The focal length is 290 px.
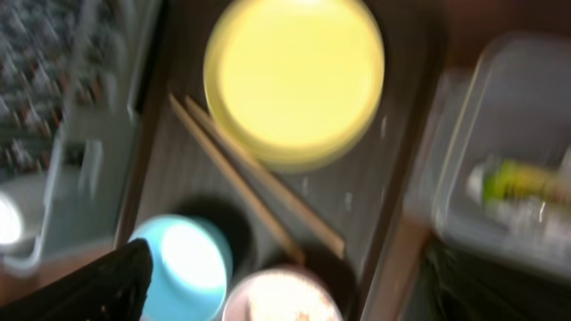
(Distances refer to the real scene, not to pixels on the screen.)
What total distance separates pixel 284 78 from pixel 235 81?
0.178 feet

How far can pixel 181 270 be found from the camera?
34.3 cm

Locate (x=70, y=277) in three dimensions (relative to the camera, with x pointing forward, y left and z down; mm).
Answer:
(66, 49, 27)

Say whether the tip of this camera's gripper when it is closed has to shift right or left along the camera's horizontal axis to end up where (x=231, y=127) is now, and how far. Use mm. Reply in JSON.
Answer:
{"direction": "left", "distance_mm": 56}

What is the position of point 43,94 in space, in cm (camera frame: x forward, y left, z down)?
(36.5, 30.5, -8.2)

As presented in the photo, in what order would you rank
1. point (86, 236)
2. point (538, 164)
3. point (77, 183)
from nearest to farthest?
point (538, 164)
point (77, 183)
point (86, 236)

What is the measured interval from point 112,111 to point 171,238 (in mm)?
157

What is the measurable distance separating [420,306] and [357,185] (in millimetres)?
134

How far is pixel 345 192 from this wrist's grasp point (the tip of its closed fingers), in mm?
216

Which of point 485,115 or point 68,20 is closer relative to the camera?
point 485,115

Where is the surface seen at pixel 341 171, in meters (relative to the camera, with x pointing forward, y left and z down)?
(0.301, -0.061, 0.013)

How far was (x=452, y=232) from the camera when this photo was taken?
0.276 meters

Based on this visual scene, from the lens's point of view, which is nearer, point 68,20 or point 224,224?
point 224,224

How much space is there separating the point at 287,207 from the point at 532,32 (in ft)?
0.935

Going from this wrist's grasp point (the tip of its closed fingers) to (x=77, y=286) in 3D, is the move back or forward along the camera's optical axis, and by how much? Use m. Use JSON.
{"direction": "back", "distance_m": 0.030}

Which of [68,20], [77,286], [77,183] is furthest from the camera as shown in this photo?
[68,20]

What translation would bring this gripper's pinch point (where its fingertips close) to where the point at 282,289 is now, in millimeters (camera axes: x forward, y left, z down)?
(208, 0, 102)

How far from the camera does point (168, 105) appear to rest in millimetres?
343

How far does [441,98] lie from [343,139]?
100 mm

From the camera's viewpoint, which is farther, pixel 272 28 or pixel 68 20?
pixel 68 20

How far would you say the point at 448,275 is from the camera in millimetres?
82

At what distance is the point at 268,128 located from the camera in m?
0.315

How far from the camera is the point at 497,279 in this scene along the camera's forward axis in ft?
0.221

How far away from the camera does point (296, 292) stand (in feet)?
0.986

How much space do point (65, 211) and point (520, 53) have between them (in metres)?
0.461

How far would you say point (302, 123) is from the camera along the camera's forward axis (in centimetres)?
30.7

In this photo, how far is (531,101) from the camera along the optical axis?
0.261 meters
